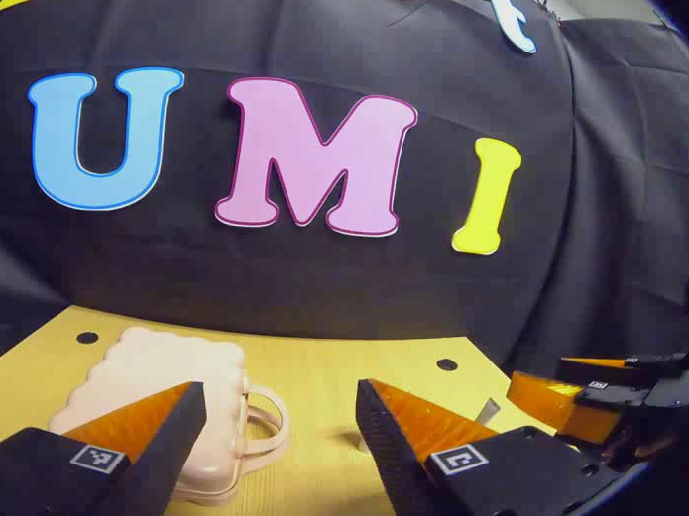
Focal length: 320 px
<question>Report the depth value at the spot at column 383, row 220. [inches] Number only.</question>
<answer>25.6</answer>
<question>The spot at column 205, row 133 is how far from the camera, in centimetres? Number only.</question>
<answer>48.4</answer>
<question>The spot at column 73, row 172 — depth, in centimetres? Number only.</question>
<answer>42.5</answer>
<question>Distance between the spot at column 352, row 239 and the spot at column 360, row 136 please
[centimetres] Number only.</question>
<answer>23.9</answer>
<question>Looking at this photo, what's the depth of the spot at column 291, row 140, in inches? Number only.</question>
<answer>20.8</answer>
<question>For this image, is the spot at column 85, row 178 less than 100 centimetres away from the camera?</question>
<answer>Yes.</answer>
